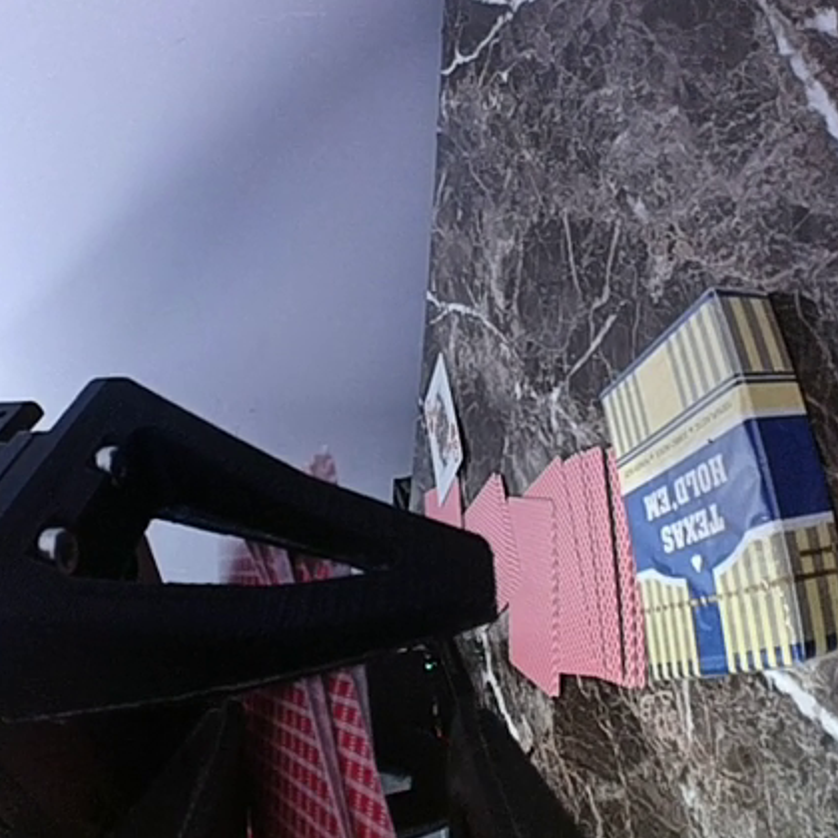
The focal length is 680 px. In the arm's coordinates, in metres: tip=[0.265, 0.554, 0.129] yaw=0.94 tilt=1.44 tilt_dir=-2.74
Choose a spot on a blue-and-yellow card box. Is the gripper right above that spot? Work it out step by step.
Blue-and-yellow card box: pixel (739, 571)
Spot straight below the gripper: (350, 739)
Gap right in the picture ≈ -0.030 m (measured in the arm's xy plane; from this camera angle, the point appears right of the landing spot)
Gap up in the picture ≈ 0.014 m
Picture right, in the arm's axes = (cos(yaw), sin(yaw)) = (cos(0.94), sin(0.94)) = (0.590, 0.808)
Picture up, in the arm's axes = (-sin(yaw), cos(yaw)) = (-0.808, 0.590)
Move = gap right × picture right + gap up × picture up = -0.030 × (0.590, 0.808) + 0.014 × (-0.808, 0.590) = (-0.029, -0.016) m
New position = tip + move = (0.265, 0.554) + (-0.029, -0.016) = (0.236, 0.538) m
Length of the move = √((-0.029)² + (-0.016)²) = 0.033 m
Lined up (within 0.02 m)? 0.033 ≥ 0.02, so no
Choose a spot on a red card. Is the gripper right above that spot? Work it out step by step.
Red card: pixel (531, 629)
Spot straight below the gripper: (350, 739)
Gap right in the picture ≈ -0.198 m (measured in the arm's xy plane; from this camera angle, the point appears right of the landing spot)
Gap up in the picture ≈ -0.042 m (measured in the arm's xy plane; from this camera angle, the point appears above the landing spot)
Picture right, in the arm's axes = (cos(yaw), sin(yaw)) = (cos(0.94), sin(0.94)) = (0.590, 0.808)
Picture up, in the arm's axes = (-sin(yaw), cos(yaw)) = (-0.808, 0.590)
Move = gap right × picture right + gap up × picture up = -0.198 × (0.590, 0.808) + (-0.042) × (-0.808, 0.590) = (-0.083, -0.185) m
New position = tip + move = (0.265, 0.554) + (-0.083, -0.185) = (0.182, 0.369) m
Length of the move = √((-0.083)² + (-0.185)²) = 0.203 m
Lined up (within 0.02 m)? 0.203 ≥ 0.02, so no
